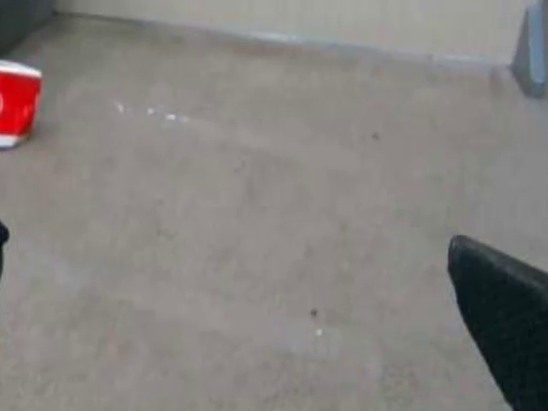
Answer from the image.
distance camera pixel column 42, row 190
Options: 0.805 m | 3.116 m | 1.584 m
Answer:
0.805 m
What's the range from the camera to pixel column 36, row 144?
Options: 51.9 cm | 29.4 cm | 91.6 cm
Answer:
91.6 cm
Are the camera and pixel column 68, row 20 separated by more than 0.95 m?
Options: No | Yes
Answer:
Yes
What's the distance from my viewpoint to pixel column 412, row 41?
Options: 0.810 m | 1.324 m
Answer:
1.324 m
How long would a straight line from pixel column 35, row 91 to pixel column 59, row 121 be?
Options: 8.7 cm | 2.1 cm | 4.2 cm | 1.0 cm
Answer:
8.7 cm
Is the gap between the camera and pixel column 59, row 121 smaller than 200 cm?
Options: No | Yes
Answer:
Yes
